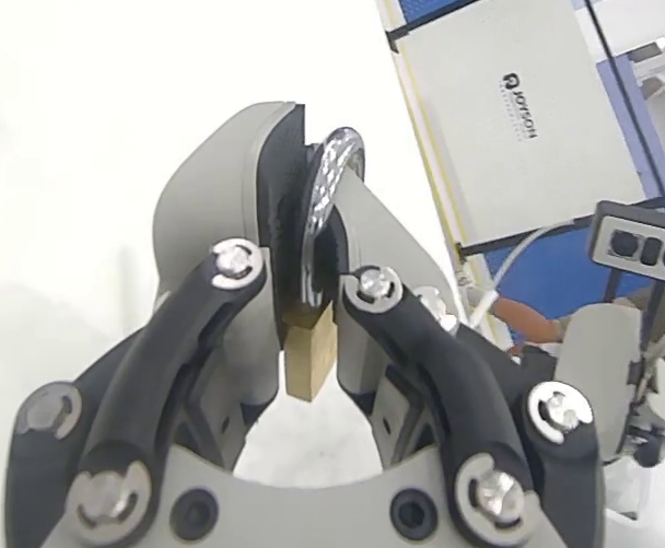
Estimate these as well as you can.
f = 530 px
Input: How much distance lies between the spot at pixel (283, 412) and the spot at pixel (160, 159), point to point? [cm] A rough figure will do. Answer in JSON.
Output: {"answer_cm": 16}
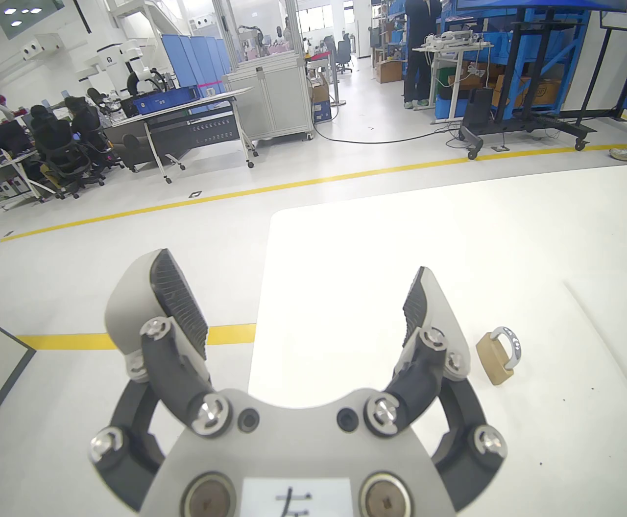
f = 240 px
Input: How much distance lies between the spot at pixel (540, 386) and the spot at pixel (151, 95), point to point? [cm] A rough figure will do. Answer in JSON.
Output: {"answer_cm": 319}
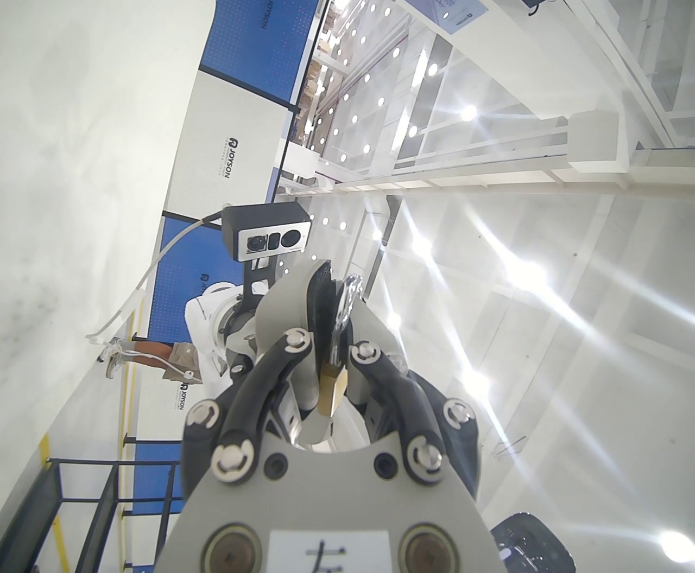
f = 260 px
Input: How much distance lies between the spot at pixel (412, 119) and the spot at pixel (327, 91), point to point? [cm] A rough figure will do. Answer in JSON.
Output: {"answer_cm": 351}
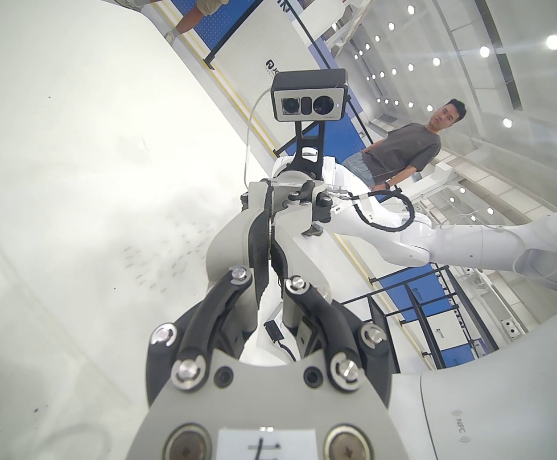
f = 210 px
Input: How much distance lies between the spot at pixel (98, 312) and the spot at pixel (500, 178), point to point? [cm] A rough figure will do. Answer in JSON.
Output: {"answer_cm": 626}
